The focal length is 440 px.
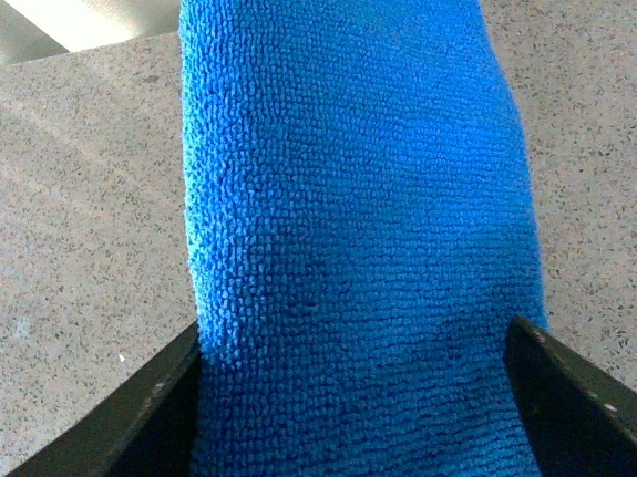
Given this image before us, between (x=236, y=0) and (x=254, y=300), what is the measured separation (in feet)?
0.226

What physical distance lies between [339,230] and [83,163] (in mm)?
308

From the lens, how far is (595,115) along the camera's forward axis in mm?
238

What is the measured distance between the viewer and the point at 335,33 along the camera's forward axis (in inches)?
4.33

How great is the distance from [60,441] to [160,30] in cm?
37.4

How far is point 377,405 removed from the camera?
8.8 centimetres

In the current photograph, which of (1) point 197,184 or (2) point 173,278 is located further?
(2) point 173,278

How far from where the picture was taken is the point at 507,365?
0.101 m

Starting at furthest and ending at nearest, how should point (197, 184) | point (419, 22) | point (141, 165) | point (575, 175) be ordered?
point (141, 165) > point (575, 175) > point (419, 22) > point (197, 184)

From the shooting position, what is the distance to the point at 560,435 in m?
0.081

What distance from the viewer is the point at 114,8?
33.6 cm

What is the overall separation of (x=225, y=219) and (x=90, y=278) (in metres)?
0.259

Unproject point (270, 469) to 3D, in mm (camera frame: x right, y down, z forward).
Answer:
(-8, 40, 76)

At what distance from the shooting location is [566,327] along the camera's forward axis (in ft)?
0.698

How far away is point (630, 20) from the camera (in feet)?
0.813

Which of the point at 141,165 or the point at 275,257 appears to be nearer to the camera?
the point at 275,257

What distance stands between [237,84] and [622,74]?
24.1cm

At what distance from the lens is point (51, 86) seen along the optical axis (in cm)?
37.1

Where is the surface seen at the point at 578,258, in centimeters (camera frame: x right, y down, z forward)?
(13.0, 1.0, 22.0)

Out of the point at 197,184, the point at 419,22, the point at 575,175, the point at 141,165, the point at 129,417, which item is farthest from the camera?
the point at 141,165

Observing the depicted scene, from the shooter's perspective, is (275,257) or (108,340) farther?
(108,340)

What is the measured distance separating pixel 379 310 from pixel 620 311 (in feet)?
0.574

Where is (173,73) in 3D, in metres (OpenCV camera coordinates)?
(-0.110, -0.125, 0.334)
